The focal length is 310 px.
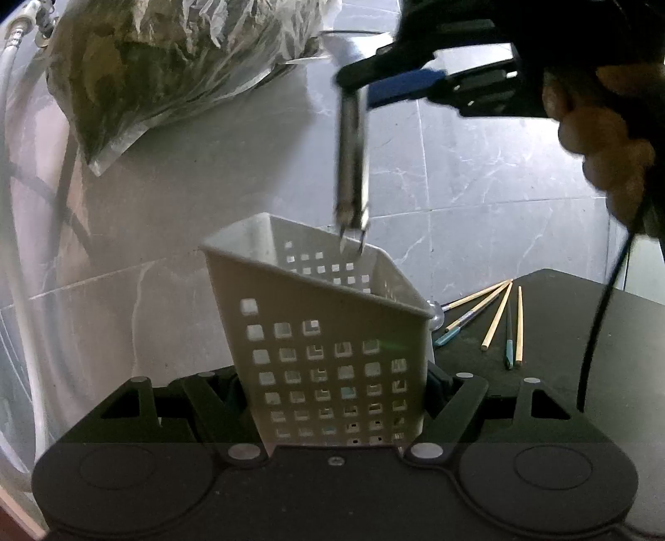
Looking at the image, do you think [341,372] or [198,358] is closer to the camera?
[341,372]

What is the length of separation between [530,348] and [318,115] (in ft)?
1.159

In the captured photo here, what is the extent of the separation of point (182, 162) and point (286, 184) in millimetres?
116

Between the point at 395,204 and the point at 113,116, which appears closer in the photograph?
the point at 113,116

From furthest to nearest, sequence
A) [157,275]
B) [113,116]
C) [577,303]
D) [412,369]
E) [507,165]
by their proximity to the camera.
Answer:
1. [507,165]
2. [577,303]
3. [157,275]
4. [113,116]
5. [412,369]

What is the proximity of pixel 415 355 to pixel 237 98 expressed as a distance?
0.314 meters

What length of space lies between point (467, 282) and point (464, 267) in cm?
2.7

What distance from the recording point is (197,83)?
0.168 m

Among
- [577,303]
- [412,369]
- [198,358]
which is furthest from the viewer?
[577,303]

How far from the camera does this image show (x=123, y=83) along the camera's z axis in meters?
0.130

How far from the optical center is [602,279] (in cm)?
69.7

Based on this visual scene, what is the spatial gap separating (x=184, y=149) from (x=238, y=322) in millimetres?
263

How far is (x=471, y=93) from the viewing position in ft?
0.500

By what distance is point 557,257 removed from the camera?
1.797 feet

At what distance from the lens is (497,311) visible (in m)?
0.387

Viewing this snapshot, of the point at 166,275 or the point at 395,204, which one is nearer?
the point at 166,275

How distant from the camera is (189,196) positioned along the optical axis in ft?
0.944

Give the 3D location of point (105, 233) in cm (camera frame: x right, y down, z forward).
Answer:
(-24.5, -5.4, 26.1)

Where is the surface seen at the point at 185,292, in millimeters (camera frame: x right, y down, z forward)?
(-164, 9, 311)

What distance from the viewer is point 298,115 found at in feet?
1.003

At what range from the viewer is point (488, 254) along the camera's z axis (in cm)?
45.8

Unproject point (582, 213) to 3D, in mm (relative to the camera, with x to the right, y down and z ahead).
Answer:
(601, -174, 567)

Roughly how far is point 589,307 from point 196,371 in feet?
1.797
